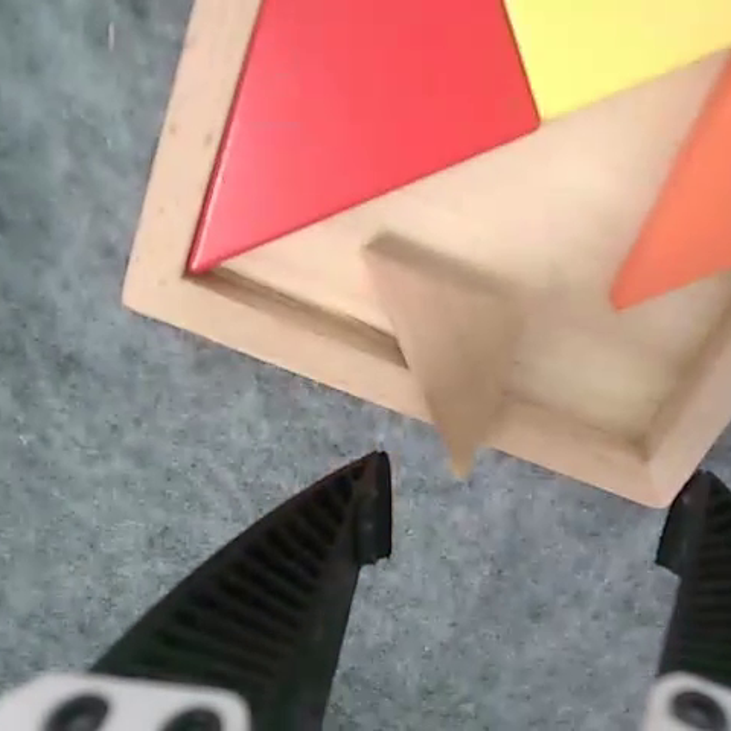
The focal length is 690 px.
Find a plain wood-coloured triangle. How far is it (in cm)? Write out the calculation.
Pixel: (446, 326)
Opposite edges: (407, 361), (520, 311)
Span in pixels = √((520 - 407)² + (361 - 311)²) = 124 px
True span ≈ 2.5 cm
Distance = focal length · true span / span in pixels = 690 · 2.5 / 124 = 13.9 cm
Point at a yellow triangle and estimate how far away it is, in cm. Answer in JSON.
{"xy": [620, 38], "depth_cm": 11.5}
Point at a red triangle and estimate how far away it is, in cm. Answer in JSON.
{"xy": [363, 107], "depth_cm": 12.0}
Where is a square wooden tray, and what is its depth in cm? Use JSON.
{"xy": [177, 242], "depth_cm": 13.0}
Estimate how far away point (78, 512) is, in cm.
16.4
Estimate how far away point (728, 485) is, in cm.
15.9
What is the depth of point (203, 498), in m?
0.162
